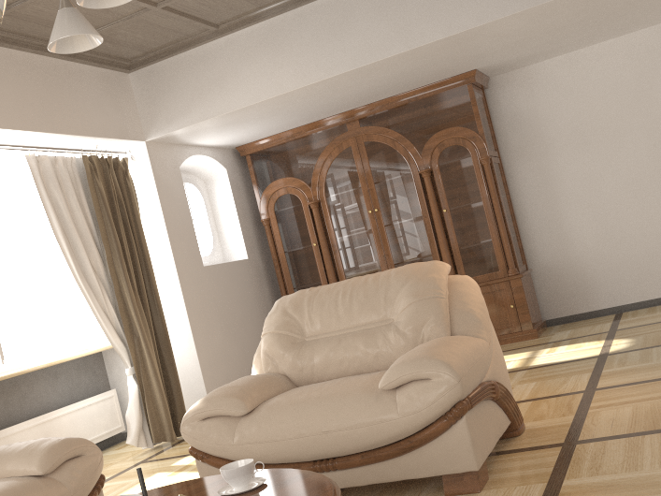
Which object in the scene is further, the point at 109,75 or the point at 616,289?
the point at 616,289

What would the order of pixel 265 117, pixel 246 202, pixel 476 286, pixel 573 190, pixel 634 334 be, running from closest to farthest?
pixel 476 286 < pixel 634 334 < pixel 265 117 < pixel 573 190 < pixel 246 202

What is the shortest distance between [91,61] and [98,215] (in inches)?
44.6

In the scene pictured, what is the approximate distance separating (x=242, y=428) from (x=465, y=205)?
4.07 meters

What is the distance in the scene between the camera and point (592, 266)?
7290 mm

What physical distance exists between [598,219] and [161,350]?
3.89 m

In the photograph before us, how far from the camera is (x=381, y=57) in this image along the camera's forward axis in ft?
19.0

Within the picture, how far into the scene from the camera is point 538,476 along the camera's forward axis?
3180 mm

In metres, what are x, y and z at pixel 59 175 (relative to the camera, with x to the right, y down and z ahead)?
(-1.91, -0.51, 5.85)

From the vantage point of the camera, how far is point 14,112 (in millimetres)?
5291

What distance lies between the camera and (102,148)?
644 cm

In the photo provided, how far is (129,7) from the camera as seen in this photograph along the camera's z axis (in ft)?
17.5

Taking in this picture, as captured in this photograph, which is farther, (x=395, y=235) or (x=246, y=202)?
(x=246, y=202)

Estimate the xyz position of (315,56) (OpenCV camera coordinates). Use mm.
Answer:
(-108, -1374, 5989)

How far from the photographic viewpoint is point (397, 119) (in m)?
7.29

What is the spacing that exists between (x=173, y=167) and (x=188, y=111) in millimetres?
628

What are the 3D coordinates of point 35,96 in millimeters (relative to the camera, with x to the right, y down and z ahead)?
(-1959, -1001, 5507)

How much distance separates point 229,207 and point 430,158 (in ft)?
6.29

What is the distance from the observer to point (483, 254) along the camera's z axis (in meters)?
7.08

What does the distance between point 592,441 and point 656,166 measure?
13.8 feet

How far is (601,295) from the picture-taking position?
7.27 meters

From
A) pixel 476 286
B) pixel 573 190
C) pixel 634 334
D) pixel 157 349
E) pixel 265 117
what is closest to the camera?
pixel 476 286
